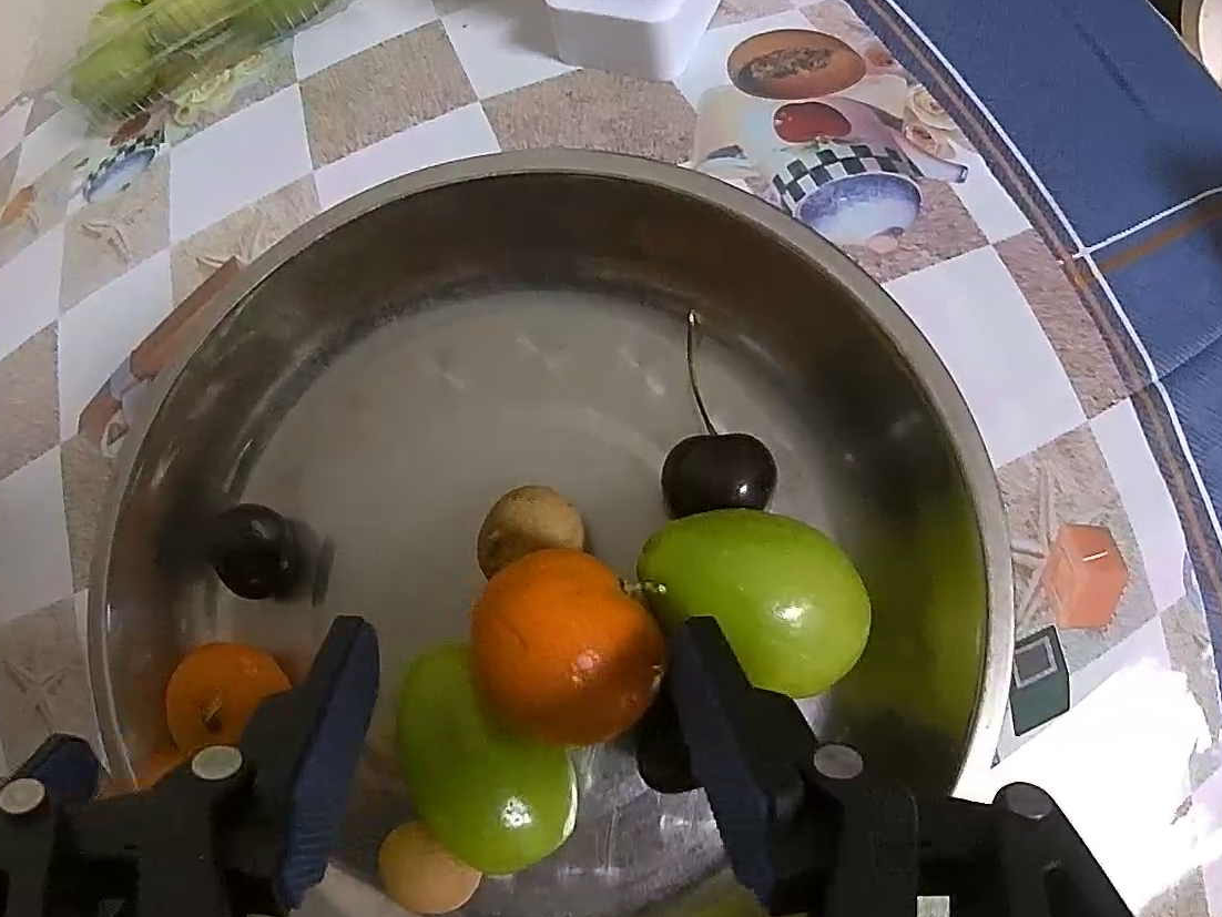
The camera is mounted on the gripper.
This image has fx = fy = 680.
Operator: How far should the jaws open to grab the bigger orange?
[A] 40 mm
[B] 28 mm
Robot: A
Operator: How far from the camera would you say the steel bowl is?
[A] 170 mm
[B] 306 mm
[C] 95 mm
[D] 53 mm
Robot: A
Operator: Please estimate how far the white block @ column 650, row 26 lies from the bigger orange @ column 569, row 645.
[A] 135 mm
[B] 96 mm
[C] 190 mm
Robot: C
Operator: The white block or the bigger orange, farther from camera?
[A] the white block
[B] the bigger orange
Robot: A
